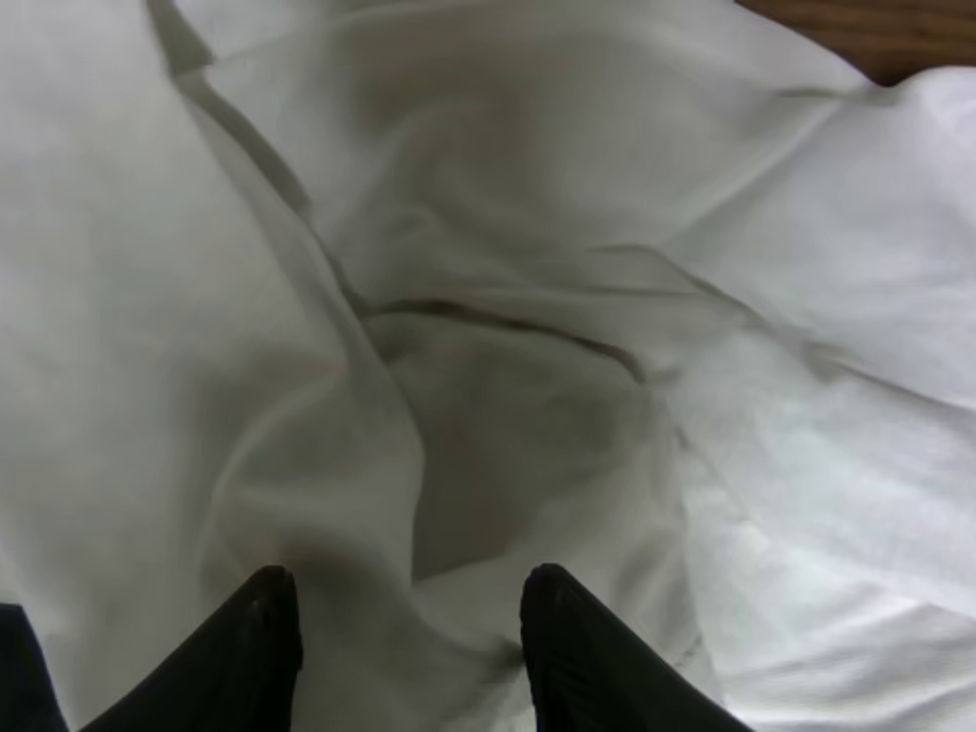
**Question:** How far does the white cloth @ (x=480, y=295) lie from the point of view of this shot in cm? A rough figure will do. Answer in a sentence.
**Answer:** The distance between the lens and the white cloth @ (x=480, y=295) is 13 cm.

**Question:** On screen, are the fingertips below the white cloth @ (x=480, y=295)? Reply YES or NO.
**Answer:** YES.

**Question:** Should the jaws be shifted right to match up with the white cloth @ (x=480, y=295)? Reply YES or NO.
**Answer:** YES

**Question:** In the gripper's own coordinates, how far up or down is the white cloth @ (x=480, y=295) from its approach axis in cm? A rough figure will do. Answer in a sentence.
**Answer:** In the end effector frame, the vertical misalignment between the approach axis and the white cloth @ (x=480, y=295) is 3 cm up.

